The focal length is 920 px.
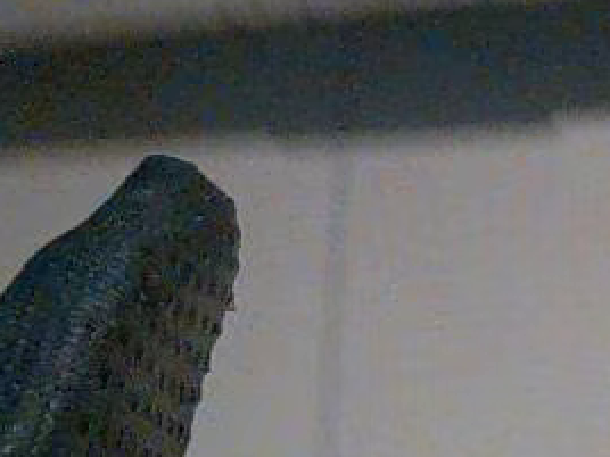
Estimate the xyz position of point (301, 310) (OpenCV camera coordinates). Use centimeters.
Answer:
(-0.1, 7.0, 81.9)

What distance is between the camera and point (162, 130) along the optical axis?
94.0 cm

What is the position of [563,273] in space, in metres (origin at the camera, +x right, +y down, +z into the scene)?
(0.219, 0.040, 0.764)

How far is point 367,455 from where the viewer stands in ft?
2.449

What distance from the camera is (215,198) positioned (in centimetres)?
10.1

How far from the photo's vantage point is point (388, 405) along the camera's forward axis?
0.759 metres

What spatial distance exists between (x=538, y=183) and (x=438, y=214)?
95 mm

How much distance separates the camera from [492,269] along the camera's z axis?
785 millimetres

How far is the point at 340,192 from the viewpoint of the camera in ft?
2.816

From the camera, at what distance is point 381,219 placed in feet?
2.738

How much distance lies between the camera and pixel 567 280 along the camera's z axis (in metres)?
0.761

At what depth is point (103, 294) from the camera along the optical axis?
0.076 metres

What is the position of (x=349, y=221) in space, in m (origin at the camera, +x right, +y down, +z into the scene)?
(0.041, -0.007, 0.844)
